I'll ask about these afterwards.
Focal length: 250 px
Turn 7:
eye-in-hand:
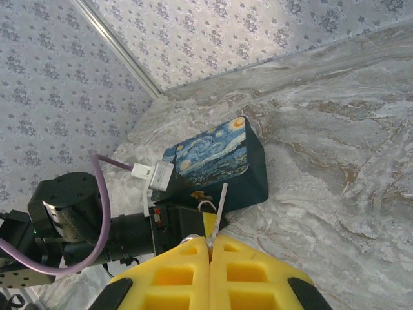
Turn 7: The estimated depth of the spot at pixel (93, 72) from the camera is 846 mm.
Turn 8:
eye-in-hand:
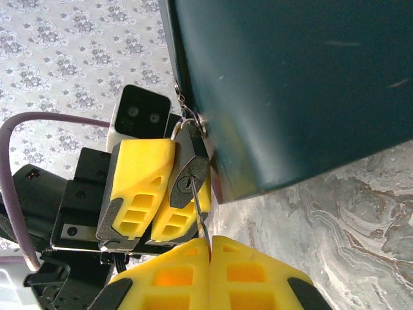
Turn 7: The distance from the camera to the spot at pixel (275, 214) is 351 mm.
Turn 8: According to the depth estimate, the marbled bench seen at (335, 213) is 208 mm from the camera.
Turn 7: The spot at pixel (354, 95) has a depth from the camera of 417 mm.
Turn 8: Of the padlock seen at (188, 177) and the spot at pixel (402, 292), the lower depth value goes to the padlock seen at (188, 177).
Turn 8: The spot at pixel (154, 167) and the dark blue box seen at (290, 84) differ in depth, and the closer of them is the dark blue box seen at (290, 84).
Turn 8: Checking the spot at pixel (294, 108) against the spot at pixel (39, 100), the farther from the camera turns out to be the spot at pixel (39, 100).
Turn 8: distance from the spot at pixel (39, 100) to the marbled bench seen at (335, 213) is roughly 680 mm
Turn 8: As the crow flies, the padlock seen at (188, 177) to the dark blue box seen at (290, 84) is 75 mm.
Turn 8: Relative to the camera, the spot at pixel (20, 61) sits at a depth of 598 mm.
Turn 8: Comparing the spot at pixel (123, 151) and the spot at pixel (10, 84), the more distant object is the spot at pixel (10, 84).
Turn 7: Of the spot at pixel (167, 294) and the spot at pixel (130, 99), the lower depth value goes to the spot at pixel (167, 294).
